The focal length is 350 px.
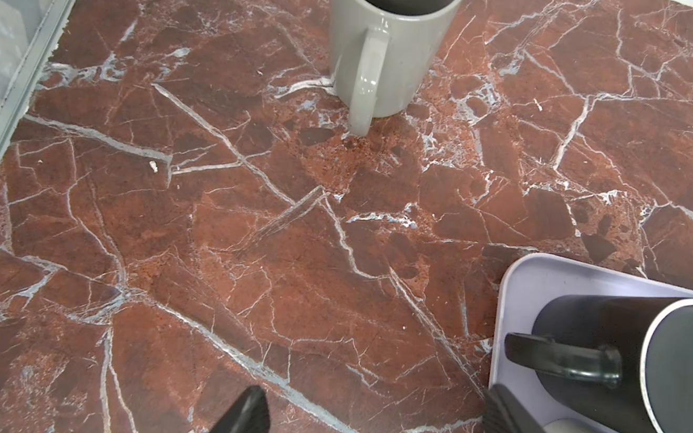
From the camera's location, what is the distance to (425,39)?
0.659 ft

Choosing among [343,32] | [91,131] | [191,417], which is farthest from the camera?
[91,131]

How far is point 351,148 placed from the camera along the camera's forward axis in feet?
0.943

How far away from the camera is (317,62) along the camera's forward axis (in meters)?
0.300

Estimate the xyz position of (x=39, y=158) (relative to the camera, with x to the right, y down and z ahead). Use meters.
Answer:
(-0.218, -0.039, 0.272)

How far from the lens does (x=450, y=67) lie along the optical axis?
1.007ft

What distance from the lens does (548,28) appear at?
322mm

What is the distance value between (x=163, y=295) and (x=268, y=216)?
0.086m

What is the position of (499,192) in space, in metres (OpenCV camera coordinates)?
(0.130, -0.019, 0.288)

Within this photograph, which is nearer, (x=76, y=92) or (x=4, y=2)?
(x=76, y=92)

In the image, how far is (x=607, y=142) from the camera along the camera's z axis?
0.303 metres

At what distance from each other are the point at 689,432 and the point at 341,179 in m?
0.247

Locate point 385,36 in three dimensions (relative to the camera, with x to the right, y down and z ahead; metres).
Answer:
(0.022, -0.093, 0.191)

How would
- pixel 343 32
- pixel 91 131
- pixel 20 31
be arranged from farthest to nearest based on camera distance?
pixel 20 31, pixel 91 131, pixel 343 32

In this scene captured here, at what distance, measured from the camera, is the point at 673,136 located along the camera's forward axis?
30.9cm

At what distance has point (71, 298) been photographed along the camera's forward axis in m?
0.256

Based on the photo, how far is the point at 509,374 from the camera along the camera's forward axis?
0.258 meters

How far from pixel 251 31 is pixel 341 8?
0.132 m

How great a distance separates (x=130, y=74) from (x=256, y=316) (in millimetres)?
201

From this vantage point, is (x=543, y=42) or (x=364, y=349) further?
(x=543, y=42)

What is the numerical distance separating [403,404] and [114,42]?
1.118 feet

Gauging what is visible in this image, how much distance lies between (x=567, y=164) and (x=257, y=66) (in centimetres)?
27.8

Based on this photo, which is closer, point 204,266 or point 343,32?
point 343,32
